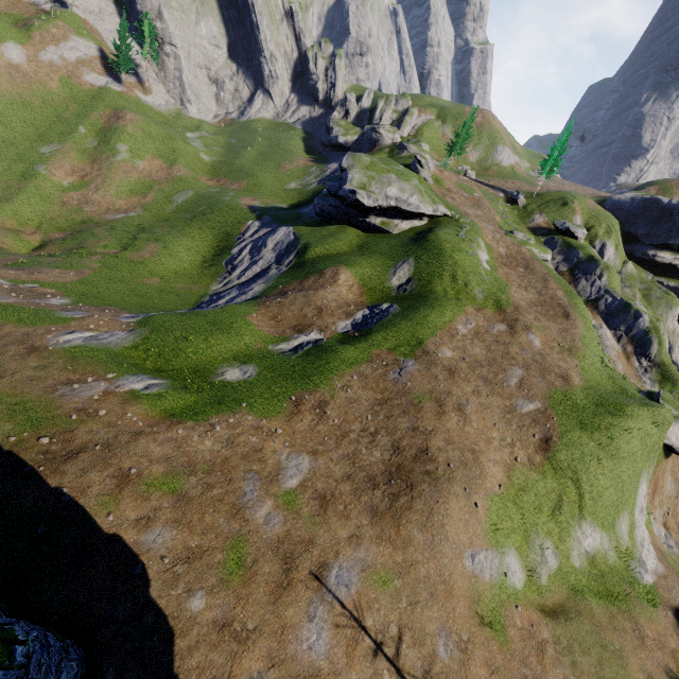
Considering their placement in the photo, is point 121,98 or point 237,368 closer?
point 237,368

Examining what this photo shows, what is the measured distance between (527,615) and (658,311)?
49.3 metres

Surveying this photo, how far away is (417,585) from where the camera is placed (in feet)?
45.8

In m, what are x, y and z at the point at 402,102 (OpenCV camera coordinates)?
(12.06, -45.31, 64.88)

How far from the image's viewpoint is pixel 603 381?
85.5 ft

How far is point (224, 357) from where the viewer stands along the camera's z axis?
75.8ft

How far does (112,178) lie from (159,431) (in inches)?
1960

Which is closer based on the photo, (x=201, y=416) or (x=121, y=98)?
(x=201, y=416)

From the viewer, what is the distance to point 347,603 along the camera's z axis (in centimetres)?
1258

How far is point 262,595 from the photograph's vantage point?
11.9 m

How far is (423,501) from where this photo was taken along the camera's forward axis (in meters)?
15.8

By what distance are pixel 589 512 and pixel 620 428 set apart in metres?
5.74

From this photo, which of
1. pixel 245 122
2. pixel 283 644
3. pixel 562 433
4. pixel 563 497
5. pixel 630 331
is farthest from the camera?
pixel 245 122

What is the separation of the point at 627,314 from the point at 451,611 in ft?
124

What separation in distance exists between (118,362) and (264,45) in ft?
255

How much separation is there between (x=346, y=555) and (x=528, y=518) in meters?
10.4

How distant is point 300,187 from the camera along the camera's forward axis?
57.8 m

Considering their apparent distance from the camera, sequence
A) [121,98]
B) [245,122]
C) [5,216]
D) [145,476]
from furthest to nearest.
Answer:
[245,122] → [121,98] → [5,216] → [145,476]

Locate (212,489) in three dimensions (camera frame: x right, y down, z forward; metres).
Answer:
(-5.41, 6.41, 14.50)

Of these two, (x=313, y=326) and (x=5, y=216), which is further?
(x=5, y=216)

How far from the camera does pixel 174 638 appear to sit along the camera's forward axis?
10.3m

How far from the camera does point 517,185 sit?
6012cm

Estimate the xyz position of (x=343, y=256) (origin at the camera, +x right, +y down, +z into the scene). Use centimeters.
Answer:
(38, -856, 3491)
